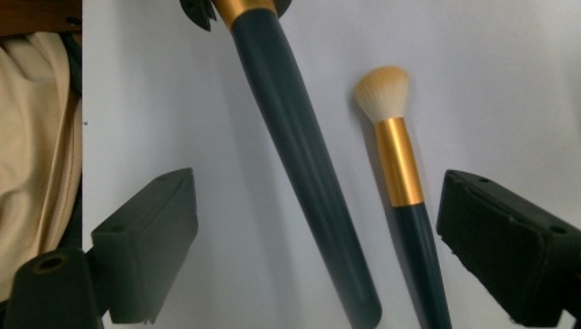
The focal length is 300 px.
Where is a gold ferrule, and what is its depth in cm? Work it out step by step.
Position in the image: (393, 144)
Edges: (388, 120), (408, 204)
Size in the image = √((408 − 388)² + (204 − 120)²) = 86 px
Actual size ≈ 4.5 cm
Depth = focal length × actual size / size in the image = 300 × 4.5 / 86 = 15.7 cm
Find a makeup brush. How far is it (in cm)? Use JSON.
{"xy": [381, 87], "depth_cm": 15.4}
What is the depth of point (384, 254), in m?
0.166
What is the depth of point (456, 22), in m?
0.182
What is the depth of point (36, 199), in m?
0.218
